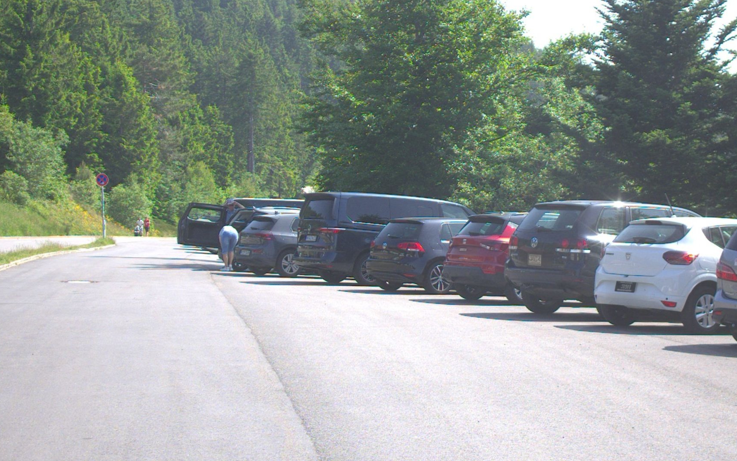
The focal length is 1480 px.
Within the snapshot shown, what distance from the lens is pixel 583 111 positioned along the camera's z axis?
119 feet

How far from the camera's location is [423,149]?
40.8 meters

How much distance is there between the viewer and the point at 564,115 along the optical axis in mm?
36271

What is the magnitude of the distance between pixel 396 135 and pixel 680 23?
31.1 ft

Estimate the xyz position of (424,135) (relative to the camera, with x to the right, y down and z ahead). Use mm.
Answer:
(1549, -2605, 40824)

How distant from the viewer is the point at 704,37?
3237 centimetres

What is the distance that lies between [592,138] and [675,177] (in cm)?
217

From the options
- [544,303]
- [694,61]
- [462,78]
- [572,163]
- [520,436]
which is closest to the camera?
[520,436]

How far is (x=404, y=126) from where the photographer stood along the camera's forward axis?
41.1 metres

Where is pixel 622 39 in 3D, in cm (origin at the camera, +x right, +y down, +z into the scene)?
(596, -447, 3465)

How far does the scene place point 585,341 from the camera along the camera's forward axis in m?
16.8

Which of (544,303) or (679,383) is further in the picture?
(544,303)

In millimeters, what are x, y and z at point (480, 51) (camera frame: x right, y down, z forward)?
(3213, -5087, 42270)

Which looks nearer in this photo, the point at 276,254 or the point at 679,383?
the point at 679,383

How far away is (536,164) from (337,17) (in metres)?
12.4

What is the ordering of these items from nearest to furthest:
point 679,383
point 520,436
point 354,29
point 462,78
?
point 520,436, point 679,383, point 462,78, point 354,29

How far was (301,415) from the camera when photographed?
10.3 meters

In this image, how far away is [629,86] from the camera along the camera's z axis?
3365 centimetres

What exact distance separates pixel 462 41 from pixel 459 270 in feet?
53.5

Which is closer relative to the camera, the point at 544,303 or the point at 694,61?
the point at 544,303

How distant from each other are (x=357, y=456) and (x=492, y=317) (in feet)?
38.6

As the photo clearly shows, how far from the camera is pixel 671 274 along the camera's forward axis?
1857 cm

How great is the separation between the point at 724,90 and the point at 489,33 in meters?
9.42
